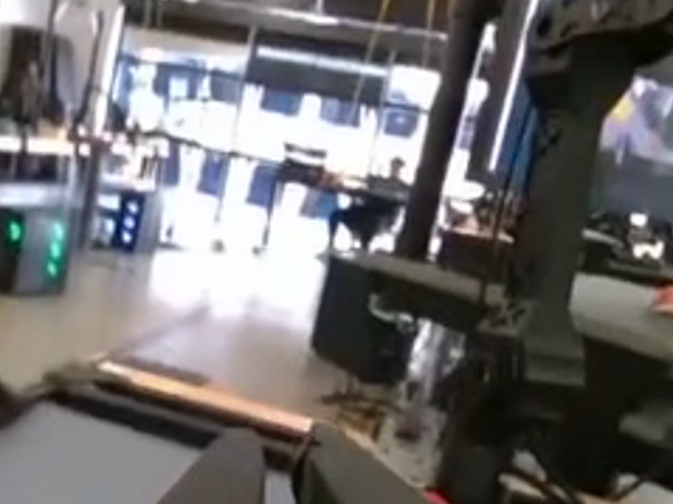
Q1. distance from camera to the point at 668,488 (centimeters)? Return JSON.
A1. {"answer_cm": 95.6}

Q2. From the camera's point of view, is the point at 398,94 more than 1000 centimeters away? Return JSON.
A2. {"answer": false}

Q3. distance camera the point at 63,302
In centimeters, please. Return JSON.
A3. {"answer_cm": 491.9}

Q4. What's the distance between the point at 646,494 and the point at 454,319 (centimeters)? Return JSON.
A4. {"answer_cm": 30.1}

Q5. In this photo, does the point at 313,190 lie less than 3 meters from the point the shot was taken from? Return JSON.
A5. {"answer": false}

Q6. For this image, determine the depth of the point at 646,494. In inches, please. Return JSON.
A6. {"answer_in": 38.2}

